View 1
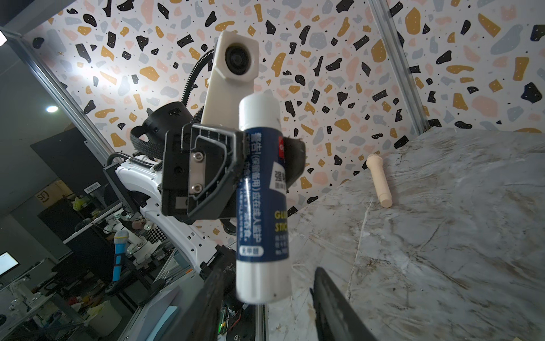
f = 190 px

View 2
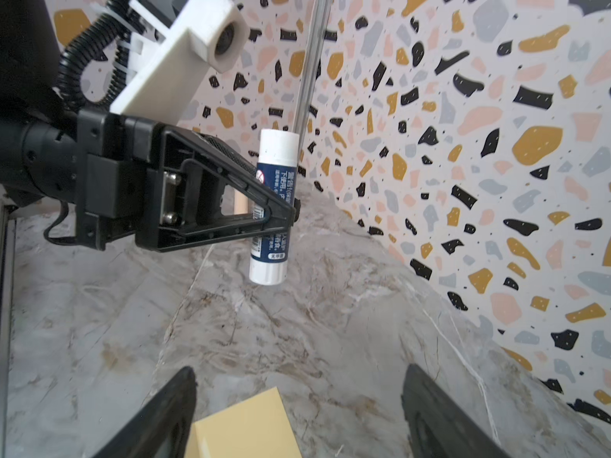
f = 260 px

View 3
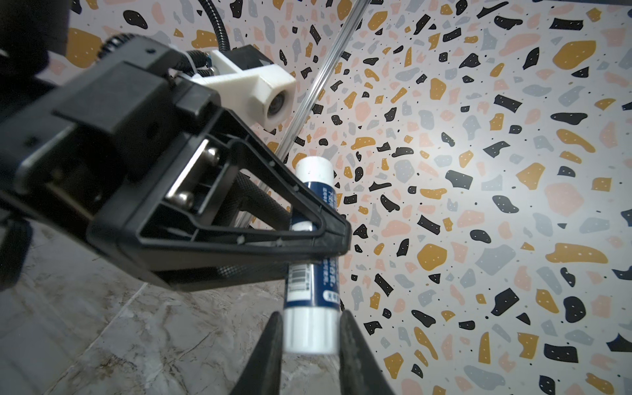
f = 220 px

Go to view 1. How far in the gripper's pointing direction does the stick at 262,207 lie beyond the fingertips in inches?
Around 0.3 inches

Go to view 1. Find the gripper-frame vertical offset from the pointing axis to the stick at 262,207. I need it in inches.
Up 1.4 inches

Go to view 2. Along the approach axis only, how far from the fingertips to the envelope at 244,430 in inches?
Around 4.9 inches

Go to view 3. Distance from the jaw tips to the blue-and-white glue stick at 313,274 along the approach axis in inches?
Around 0.3 inches

